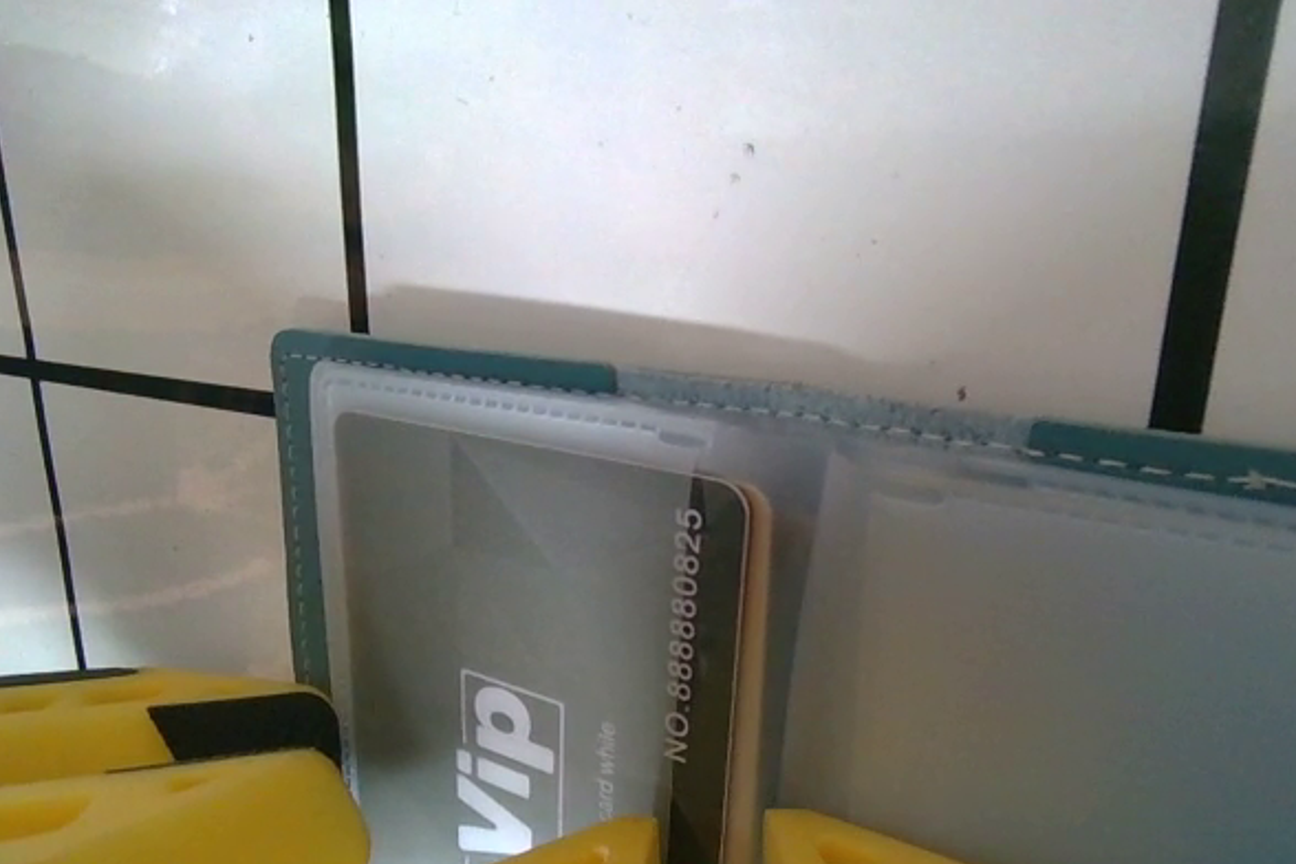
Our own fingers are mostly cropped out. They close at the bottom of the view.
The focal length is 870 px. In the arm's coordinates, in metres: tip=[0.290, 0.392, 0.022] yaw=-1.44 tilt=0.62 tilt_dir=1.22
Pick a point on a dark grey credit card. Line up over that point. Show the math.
Dark grey credit card: pixel (523, 596)
Spot straight below the gripper: (715, 857)
Offset right in the picture: about -0.020 m
Offset up in the picture: about 0.028 m
Picture right, in the arm's axes = (cos(yaw), sin(yaw)) = (cos(-1.44), sin(-1.44)) = (0.130, -0.991)
Picture up, in the arm's axes = (-sin(yaw), cos(yaw)) = (0.991, 0.130)
Move = offset right * picture right + offset up * picture up = -0.020 * (0.130, -0.991) + 0.028 * (0.991, 0.130) = (0.025, 0.023) m
Target = tip + move = (0.290, 0.392) + (0.025, 0.023) = (0.315, 0.415) m
Length of the move = sqrt(0.025^2 + 0.023^2) = 0.034 m
Lined up before moving (within 0.02 m)? 0.034 >= 0.02, so no
